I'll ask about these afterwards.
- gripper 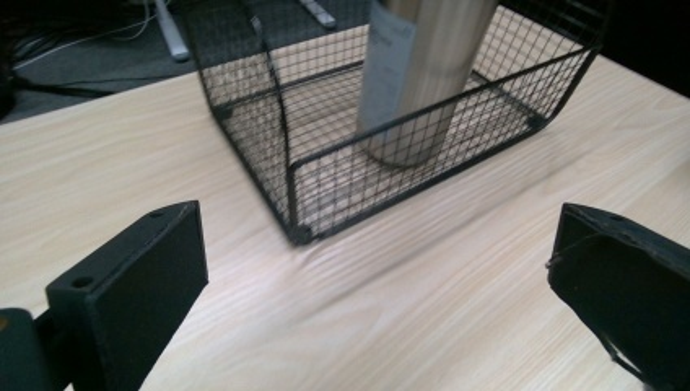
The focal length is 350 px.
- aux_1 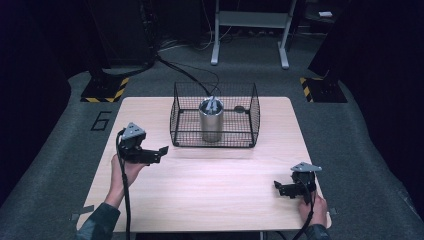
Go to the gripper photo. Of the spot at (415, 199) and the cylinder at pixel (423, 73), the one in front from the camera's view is the cylinder at pixel (423, 73).
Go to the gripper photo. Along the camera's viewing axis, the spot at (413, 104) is 28.6 centimetres out.
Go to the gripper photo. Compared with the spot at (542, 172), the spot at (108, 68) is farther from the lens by 117.1 centimetres.
